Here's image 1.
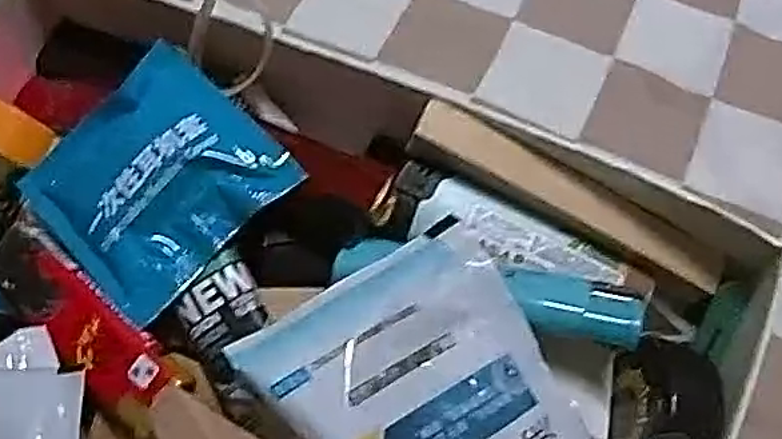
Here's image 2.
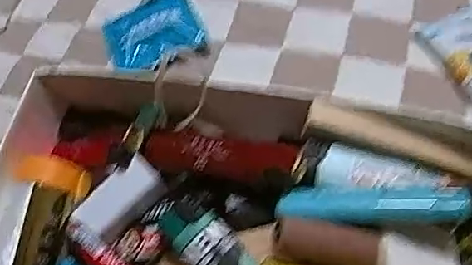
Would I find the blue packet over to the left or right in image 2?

left

